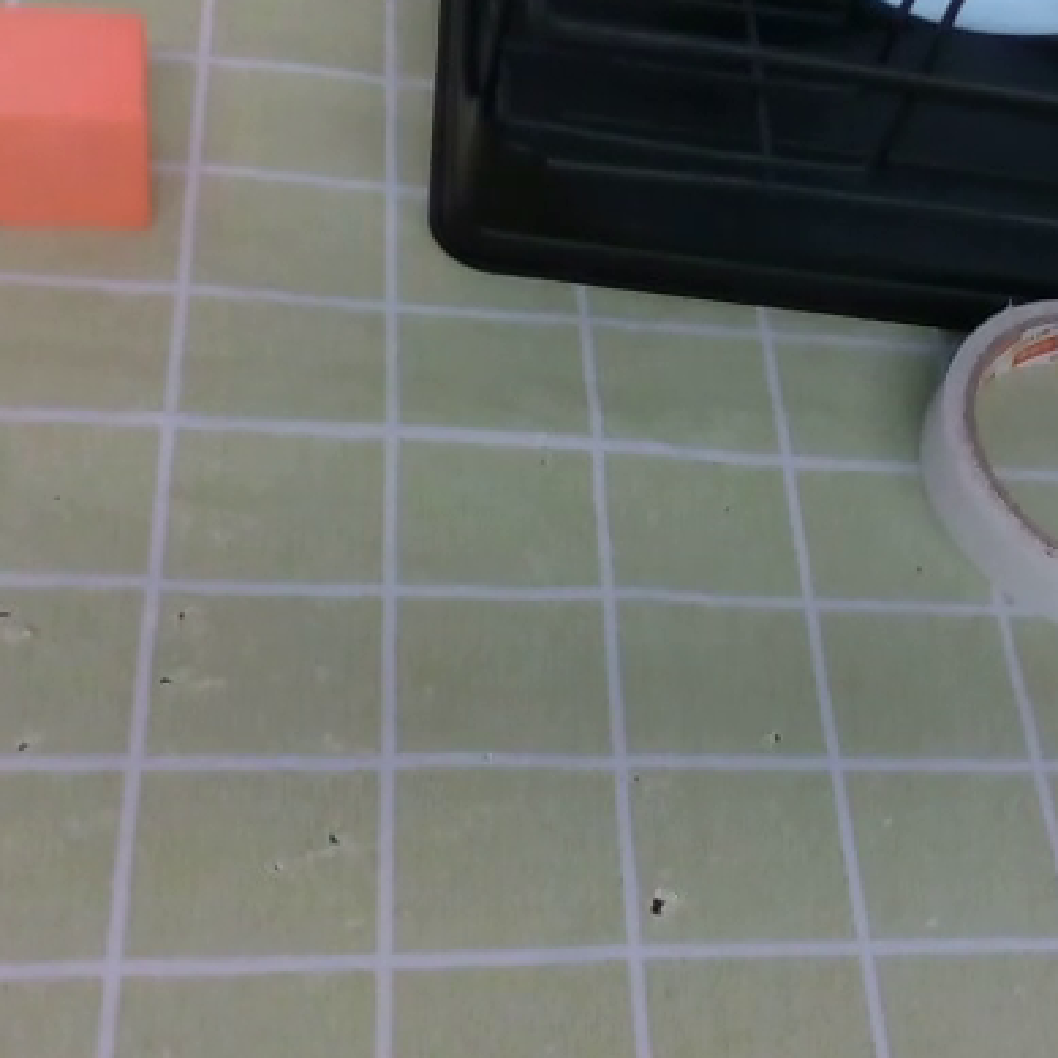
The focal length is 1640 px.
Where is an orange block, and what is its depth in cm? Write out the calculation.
Position in the image: (63, 93)
Endpoints: (63, 9), (63, 227)
Size in the image = 227 - 9 = 218 px
Actual size: about 5.2 cm
Distance from the camera = focal length * actual size / size in the image = 1640 * 5.2 / 218 = 39.1 cm
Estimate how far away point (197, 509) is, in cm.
37.3
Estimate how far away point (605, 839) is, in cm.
34.7
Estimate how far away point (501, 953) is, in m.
0.328
